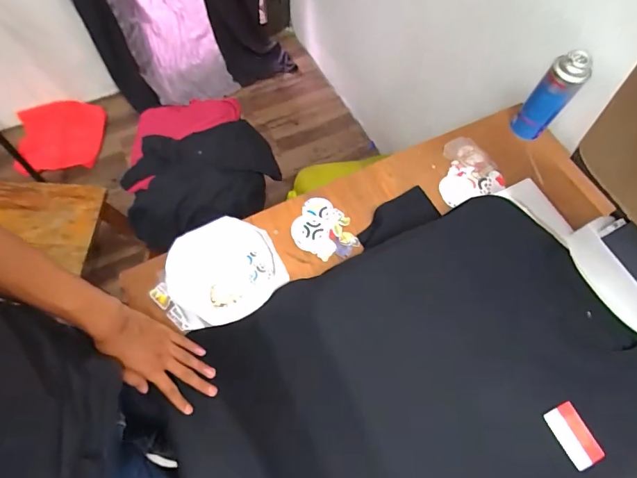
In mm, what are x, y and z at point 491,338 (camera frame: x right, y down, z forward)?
(239, 137, 536)

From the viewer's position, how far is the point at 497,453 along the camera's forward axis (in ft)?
1.62

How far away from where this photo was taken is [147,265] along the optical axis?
0.68m

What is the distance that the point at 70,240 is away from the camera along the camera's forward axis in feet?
3.30

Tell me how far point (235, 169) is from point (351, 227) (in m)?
0.44

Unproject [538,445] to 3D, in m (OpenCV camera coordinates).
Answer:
(0.281, 0.264, 0.495)

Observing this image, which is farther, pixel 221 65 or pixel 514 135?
pixel 221 65

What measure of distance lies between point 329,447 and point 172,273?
1.189 feet

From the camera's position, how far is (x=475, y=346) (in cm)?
53.6

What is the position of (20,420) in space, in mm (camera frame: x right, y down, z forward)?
(-239, 145, 310)

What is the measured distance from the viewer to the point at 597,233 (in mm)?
598

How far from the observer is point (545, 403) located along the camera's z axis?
516 millimetres

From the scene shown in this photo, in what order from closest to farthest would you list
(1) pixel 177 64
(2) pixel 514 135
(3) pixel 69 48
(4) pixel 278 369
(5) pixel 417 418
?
(5) pixel 417 418, (4) pixel 278 369, (2) pixel 514 135, (3) pixel 69 48, (1) pixel 177 64

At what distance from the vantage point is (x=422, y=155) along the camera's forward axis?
79.5 cm

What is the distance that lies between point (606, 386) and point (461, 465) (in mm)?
226

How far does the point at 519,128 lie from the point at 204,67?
1.56m

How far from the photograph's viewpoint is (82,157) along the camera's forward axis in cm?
181.8

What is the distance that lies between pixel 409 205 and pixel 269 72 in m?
1.61

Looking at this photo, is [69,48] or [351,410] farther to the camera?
[69,48]

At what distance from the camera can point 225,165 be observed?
3.376 feet

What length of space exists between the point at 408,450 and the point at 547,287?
0.30 meters

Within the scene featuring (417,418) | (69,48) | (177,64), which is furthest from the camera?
(177,64)

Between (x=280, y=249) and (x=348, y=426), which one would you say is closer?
(x=348, y=426)
